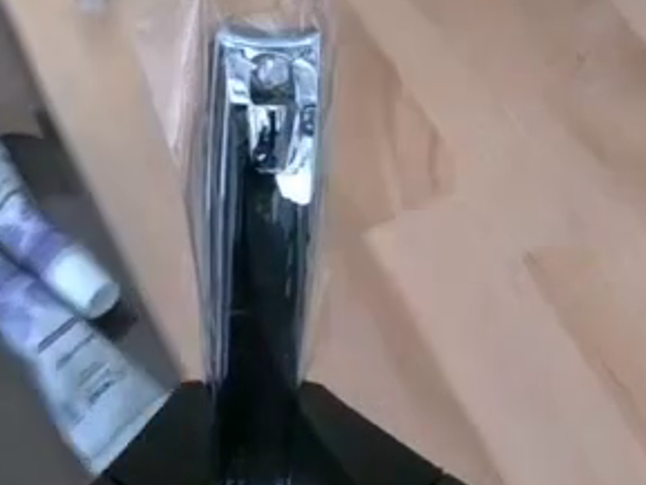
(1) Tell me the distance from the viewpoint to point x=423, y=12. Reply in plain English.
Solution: Point x=423, y=12 lies at roughly 32.4 cm from the camera.
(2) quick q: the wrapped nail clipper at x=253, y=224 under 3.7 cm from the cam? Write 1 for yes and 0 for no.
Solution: 0
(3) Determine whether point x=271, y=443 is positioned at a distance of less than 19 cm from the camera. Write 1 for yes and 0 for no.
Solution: 1
